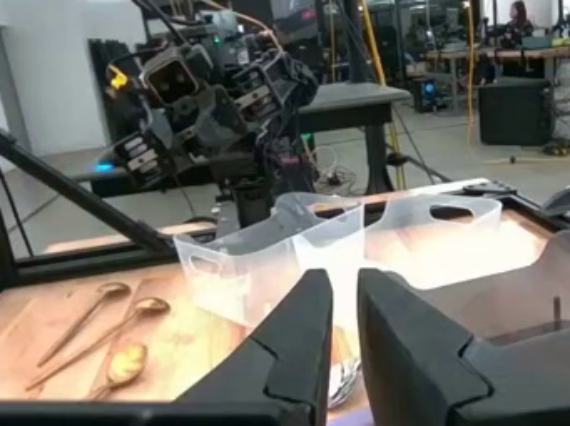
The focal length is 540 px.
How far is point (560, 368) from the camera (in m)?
0.313
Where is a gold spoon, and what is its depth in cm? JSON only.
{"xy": [129, 360], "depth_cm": 47.7}
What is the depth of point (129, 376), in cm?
46.7
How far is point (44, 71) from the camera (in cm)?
513.6
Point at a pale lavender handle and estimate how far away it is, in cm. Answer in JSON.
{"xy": [353, 423], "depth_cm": 38.5}
